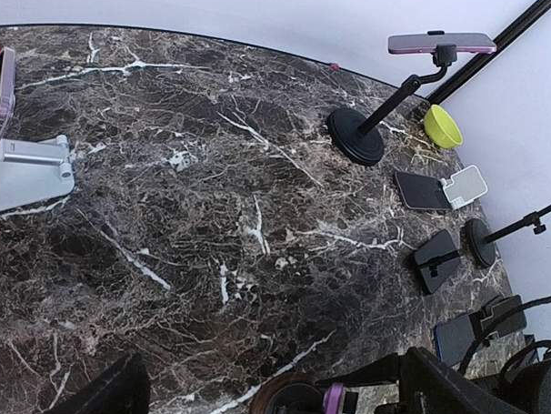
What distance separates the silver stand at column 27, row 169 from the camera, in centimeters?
About 23 centimeters

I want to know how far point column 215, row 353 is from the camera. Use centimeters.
About 26 centimeters

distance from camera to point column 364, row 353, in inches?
About 13 inches

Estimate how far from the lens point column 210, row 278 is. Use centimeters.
About 29 centimeters

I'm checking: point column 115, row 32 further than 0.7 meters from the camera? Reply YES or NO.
NO

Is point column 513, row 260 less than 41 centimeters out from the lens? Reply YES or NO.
NO

